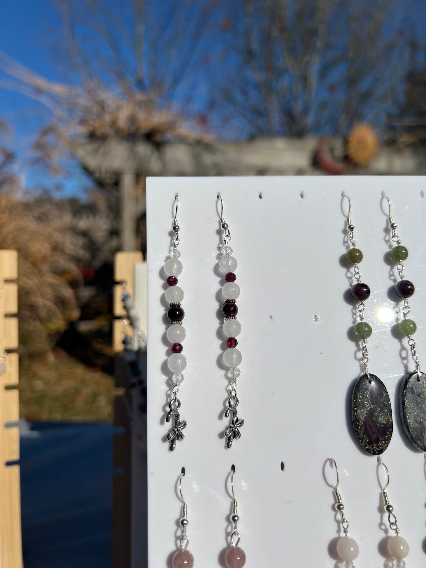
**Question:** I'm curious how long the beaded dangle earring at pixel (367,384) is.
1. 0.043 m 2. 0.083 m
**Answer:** 2

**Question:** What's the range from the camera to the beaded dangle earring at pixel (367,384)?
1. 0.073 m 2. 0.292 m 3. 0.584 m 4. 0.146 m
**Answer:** 4

